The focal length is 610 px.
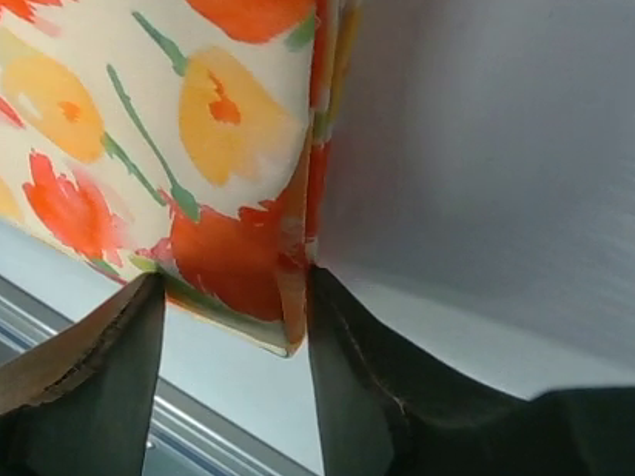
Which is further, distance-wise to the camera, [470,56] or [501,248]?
[501,248]

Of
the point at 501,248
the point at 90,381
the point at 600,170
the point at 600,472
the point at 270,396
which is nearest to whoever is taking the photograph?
the point at 600,472

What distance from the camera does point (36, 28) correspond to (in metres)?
0.111

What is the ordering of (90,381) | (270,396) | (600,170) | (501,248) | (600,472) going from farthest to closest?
(270,396) → (501,248) → (600,170) → (90,381) → (600,472)

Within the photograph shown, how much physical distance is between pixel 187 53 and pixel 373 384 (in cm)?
5.9

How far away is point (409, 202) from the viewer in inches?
5.16

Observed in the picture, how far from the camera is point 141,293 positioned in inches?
4.81

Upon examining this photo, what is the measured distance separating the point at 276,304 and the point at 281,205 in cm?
3.4

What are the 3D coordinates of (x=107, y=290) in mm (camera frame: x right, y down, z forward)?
(-91, 23, 256)

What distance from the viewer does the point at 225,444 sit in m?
0.309

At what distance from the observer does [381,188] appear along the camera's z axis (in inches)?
5.20

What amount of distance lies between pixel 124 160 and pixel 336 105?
0.154ft

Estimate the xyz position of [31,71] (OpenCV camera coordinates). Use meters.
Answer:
(-0.060, -0.035, 0.122)

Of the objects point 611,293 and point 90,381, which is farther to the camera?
point 611,293

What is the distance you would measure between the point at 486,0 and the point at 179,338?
0.202 m

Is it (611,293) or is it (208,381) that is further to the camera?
(208,381)

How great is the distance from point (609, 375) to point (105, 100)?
0.122 metres

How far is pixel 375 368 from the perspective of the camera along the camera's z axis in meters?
0.087

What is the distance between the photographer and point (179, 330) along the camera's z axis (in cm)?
25.2

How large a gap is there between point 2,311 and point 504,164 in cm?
33.9

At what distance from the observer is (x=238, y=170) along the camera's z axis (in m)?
0.111

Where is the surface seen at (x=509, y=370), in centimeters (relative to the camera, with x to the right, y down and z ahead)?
(4.7, 3.3, 15.8)

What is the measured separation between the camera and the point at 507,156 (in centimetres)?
11.0
